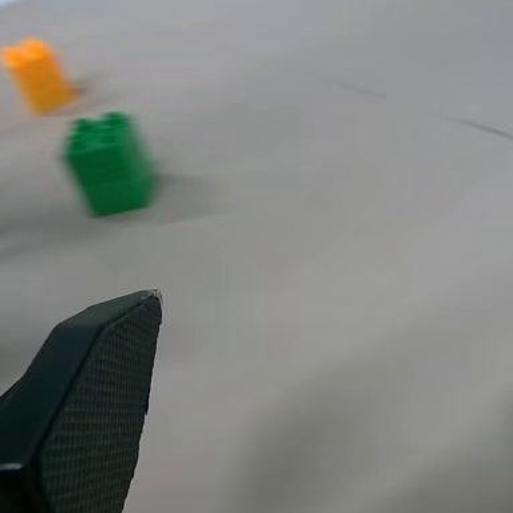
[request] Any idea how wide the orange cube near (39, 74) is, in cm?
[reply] 3.4 centimeters
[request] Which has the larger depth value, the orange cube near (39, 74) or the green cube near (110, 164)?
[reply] the orange cube
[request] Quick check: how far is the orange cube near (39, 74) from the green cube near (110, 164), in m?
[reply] 0.159 meters
